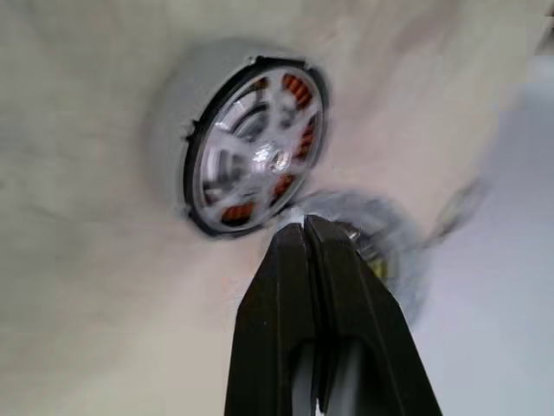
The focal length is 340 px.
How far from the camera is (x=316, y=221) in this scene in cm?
8.4

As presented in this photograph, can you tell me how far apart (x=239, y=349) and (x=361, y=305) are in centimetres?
2.3

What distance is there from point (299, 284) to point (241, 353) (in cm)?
1.7

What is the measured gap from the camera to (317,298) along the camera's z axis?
68 mm

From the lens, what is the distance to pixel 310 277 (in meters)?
0.070

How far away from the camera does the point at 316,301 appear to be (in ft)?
0.220

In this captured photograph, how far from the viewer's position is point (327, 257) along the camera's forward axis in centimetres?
7.1

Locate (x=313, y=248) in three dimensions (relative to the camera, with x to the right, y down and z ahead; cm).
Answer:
(0.9, 0.9, 7.7)

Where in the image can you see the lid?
(381, 238)

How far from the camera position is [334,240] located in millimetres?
76

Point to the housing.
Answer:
(255, 159)

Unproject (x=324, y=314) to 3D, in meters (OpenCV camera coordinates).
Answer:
(0.009, 0.020, 0.063)

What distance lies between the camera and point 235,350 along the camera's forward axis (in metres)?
0.057

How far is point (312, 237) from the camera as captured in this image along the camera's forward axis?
7.9cm
